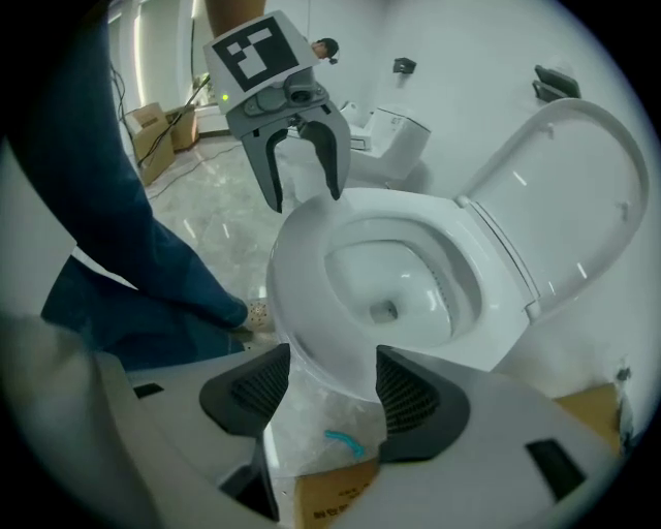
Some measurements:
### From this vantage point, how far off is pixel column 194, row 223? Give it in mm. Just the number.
623

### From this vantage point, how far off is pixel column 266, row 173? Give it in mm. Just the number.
139

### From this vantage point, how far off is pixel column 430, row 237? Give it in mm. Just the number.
321

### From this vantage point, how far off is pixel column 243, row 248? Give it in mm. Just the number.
611

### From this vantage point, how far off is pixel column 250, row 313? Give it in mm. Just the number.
450

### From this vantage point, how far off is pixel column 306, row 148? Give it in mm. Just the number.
566

